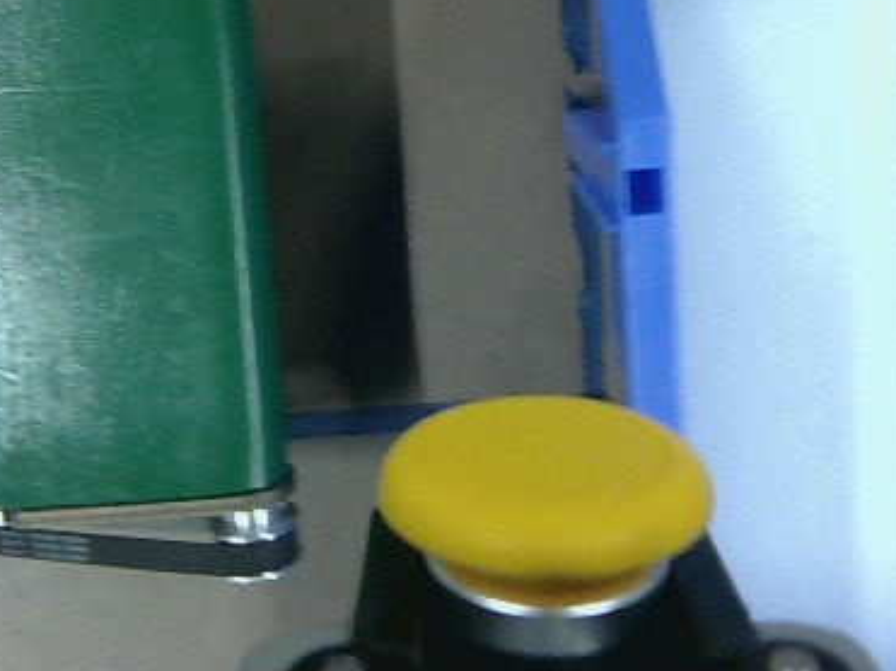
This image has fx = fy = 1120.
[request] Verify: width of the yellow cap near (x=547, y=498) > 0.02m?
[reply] yes
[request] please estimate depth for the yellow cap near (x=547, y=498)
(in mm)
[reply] 137mm
